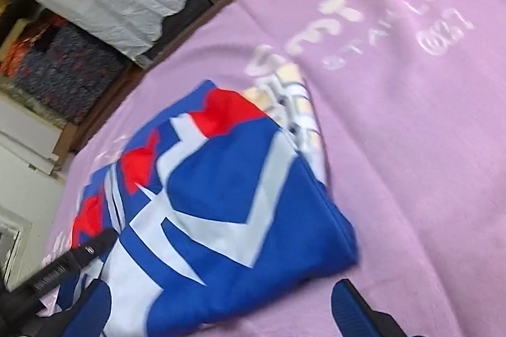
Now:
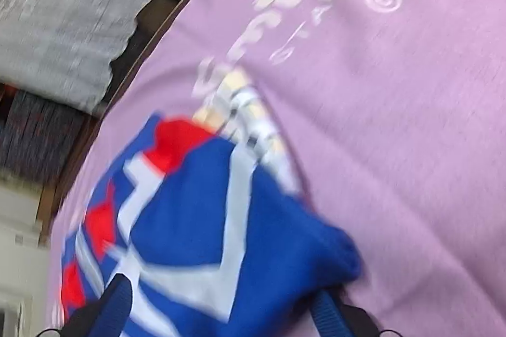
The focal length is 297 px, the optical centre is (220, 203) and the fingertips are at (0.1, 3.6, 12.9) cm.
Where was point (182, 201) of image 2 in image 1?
[222, 163]
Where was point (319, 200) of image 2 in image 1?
[336, 190]
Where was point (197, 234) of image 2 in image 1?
[229, 194]
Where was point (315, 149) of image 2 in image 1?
[342, 150]
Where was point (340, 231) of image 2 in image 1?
[346, 217]
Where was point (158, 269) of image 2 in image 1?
[187, 215]
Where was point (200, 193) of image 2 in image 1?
[239, 161]
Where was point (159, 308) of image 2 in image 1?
[182, 249]
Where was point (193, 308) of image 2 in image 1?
[214, 254]
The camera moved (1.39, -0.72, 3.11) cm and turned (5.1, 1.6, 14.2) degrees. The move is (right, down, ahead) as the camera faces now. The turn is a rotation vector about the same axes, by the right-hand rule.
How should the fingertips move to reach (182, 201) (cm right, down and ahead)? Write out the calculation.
Same point in image 1: (222, 163)
Lens distortion: small
With the camera's turn undone = (222, 163) rotated by (-5.1, -1.6, -14.2) degrees = (207, 191)
Disparity in x = 207 - 182 = 25 px
Pixels from centre = 207 - 220 = -13 px
Depth = (focal length × move right - pixels from centre × move ahead) / disparity = (297 × 1.39 - (-13) × 3.11) / 25 = (412.83 - (-40.43)) / 25 = 453.26 / 25 = 18.1 cm
Right of the camera = (x - centre x) × depth / focal length = (182 - 220) × 18.1 / 297 = -2.3 cm
Down from the camera = (y - centre y) × depth / focal length = (201 - 203) × 18.1 / 297 = -0.1 cm
From the fingertips = (right, down, depth) - fingertips = (-2.3, -0.1, 18.1) - (0.1, 3.6, 12.9) = (-2.4, -3.7, 5.2) cm
Between the fingers? no
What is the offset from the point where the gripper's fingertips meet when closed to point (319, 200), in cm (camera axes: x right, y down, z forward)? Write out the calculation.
Same point in image 1: (336, 190)
Lens distortion: too large to triangulate
Depth by eye ≈ 13.7 cm
Right of the camera ≈ 4.8 cm
Down from the camera ≈ -0.2 cm
From the fingertips = (right, down, depth) - fingertips = (4.8, -0.2, 13.7) - (0.1, 3.6, 12.9) = (4.7, -3.8, 0.8) cm
Between the fingers? no
